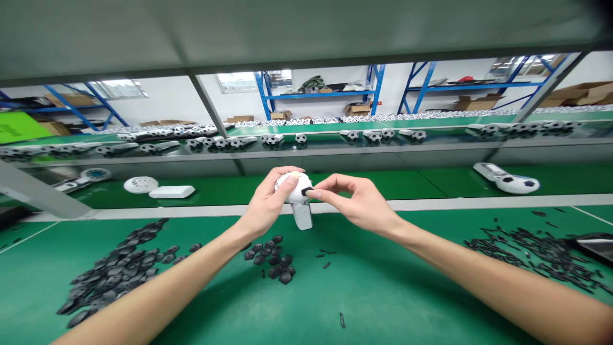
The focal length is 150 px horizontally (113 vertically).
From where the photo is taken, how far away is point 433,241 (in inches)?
6.59

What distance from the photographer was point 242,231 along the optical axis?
18.9 centimetres

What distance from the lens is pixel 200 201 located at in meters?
0.449

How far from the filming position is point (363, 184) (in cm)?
20.1

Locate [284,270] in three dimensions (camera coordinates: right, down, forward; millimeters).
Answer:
(-43, 216, 242)

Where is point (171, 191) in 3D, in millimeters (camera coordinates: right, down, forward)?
(-400, 81, 426)

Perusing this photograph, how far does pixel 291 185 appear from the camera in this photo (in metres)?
0.201

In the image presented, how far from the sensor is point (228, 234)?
19.0cm

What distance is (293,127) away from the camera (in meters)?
2.402

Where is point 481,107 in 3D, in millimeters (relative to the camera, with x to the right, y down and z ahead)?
(3166, -1529, 2763)

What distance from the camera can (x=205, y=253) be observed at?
0.175 m

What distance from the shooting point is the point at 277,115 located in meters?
2.482
